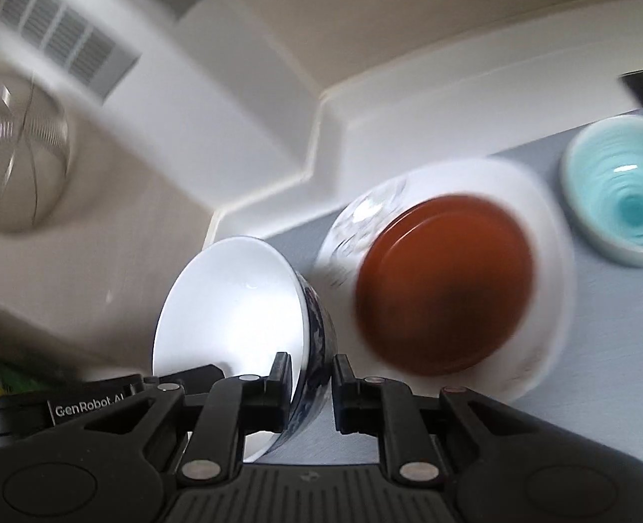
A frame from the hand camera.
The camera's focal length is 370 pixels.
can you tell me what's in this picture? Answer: a black gripper is at a white bowl with a dark patterned outside, next to a reddish-brown dish on a white plate and a small turquoise bowl, all on a grey surface.
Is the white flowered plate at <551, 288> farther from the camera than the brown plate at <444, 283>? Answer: No
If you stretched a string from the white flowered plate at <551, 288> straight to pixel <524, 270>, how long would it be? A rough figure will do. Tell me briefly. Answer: 1 inch
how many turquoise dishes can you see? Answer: there is one turquoise dish.
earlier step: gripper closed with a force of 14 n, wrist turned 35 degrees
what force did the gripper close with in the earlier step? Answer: 14 n
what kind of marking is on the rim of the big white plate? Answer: it has a faint grey floral-looking pattern on its rim.
